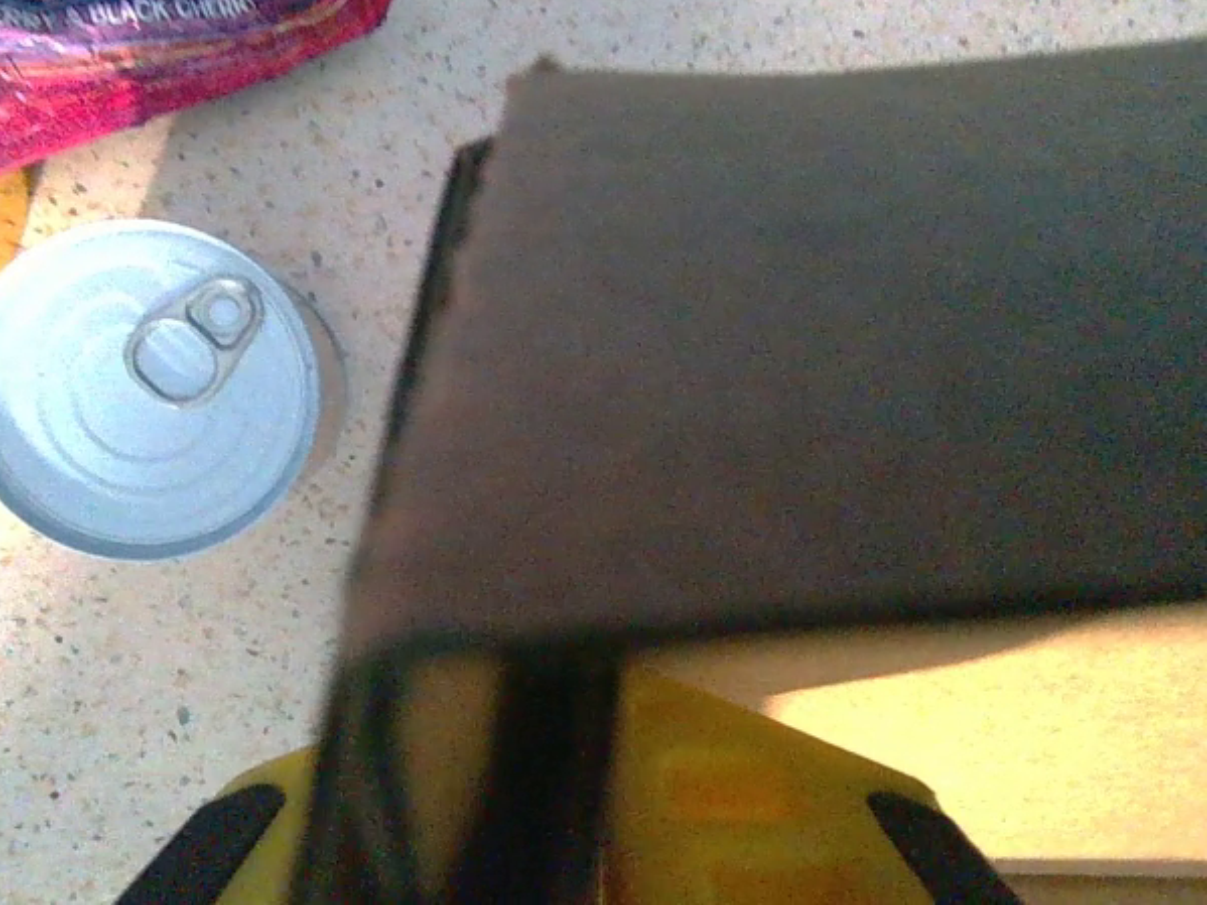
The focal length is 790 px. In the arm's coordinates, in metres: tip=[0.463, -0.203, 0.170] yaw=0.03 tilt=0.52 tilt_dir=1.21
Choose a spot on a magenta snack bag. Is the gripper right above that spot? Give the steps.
Magenta snack bag: pixel (59, 49)
Spot straight below the gripper: (471, 532)
Offset right in the image ≈ -0.100 m
Offset up in the image ≈ 0.122 m
Image right, in the arm's axes = (cos(yaw), sin(yaw)) = (cos(0.03), sin(0.03)) = (1.000, 0.030)
Image up, in the arm's axes = (-sin(yaw), cos(yaw)) = (-0.030, 1.000)
Move = offset right × image right + offset up × image up = -0.100 × (1.000, 0.030) + 0.122 × (-0.030, 1.000) = (-0.104, 0.119) m
New position = tip + move = (0.463, -0.203) + (-0.104, 0.119) = (0.359, -0.084) m
Distance to move = √((-0.104)² + 0.119²) = 0.158 m
Lined up (within 0.02 m)? 0.158 ≥ 0.02, so no
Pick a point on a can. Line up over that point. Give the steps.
Can: pixel (152, 392)
Spot straight below the gripper: (471, 532)
Offset right in the image ≈ -0.075 m
Offset up in the image ≈ 0.041 m
Image right, in the arm's axes = (cos(yaw), sin(yaw)) = (cos(0.03), sin(0.03)) = (1.000, 0.030)
Image up, in the arm's axes = (-sin(yaw), cos(yaw)) = (-0.030, 1.000)
Move = offset right × image right + offset up × image up = -0.075 × (1.000, 0.030) + 0.041 × (-0.030, 1.000) = (-0.076, 0.039) m
New position = tip + move = (0.463, -0.203) + (-0.076, 0.039) = (0.387, -0.164) m
Distance to move = √((-0.076)² + 0.039²) = 0.085 m
Lined up before moving (within 0.02 m)? 0.085 ≥ 0.02, so no
